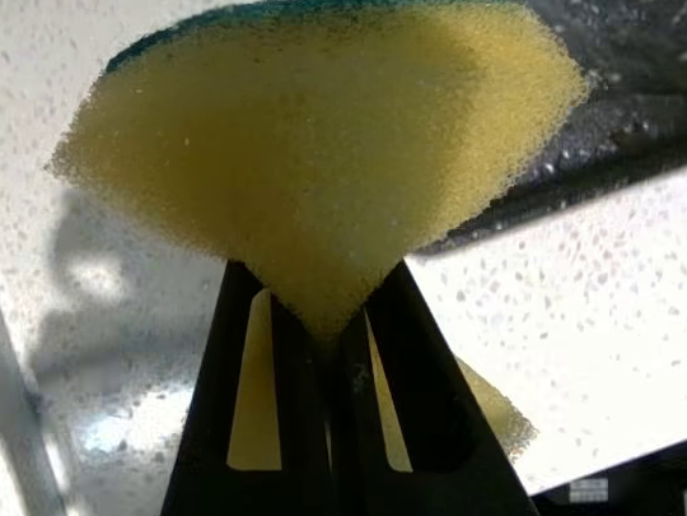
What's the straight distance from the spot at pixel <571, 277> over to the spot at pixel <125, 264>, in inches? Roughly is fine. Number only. 7
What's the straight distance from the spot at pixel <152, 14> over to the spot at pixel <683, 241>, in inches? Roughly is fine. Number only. 9
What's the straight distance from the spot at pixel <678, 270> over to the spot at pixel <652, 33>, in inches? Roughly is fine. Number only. 11
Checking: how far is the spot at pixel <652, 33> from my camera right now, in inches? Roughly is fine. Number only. 22
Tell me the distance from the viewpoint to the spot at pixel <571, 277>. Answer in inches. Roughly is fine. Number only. 13
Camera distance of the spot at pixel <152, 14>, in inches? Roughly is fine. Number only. 12
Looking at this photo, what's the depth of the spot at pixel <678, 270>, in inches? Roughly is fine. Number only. 13
